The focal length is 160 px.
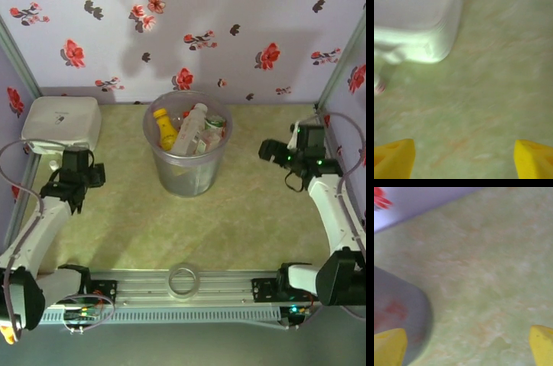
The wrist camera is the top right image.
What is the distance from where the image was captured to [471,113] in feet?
0.950

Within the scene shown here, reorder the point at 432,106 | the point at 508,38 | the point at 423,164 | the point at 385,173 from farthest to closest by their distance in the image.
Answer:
1. the point at 508,38
2. the point at 432,106
3. the point at 423,164
4. the point at 385,173

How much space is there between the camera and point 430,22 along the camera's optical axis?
256mm

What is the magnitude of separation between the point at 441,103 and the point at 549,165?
9.74 inches

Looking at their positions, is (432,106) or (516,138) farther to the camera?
(432,106)

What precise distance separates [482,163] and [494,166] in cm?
2.0

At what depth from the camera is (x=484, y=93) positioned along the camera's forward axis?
1.001 feet

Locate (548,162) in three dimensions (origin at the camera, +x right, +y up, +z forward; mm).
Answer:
(35, -30, 65)

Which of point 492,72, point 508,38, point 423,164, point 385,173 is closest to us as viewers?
point 385,173

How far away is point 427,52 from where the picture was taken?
0.975 feet

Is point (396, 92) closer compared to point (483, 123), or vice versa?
point (483, 123)

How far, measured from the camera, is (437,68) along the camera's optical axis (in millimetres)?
328

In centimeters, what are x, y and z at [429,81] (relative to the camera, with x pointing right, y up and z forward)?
(-6.8, 1.6, 31.6)

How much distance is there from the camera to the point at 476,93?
0.305 metres

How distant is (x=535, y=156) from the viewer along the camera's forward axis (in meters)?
0.070

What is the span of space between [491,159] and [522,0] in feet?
1.290

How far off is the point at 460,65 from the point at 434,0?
12.9 centimetres

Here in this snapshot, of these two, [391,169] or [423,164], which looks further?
[423,164]

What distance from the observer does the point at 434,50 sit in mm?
298

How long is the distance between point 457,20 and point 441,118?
0.226 metres

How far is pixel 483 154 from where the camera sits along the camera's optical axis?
262mm

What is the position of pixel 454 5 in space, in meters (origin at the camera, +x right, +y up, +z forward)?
(-0.019, 0.171, 0.314)
